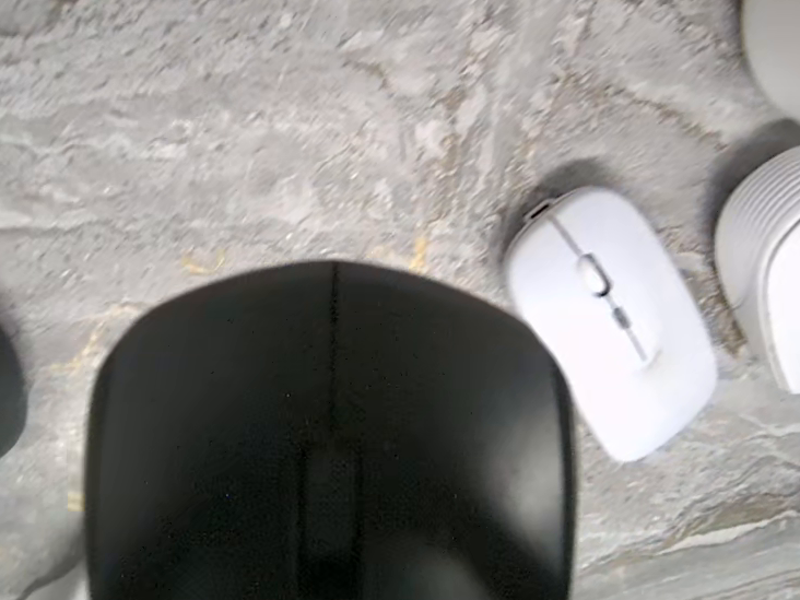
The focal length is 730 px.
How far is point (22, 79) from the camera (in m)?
0.22
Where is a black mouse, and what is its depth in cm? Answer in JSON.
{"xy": [329, 432], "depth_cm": 8.1}
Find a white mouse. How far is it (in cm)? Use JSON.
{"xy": [599, 291], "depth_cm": 25.8}
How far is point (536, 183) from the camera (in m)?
0.27
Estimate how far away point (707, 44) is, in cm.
26.9
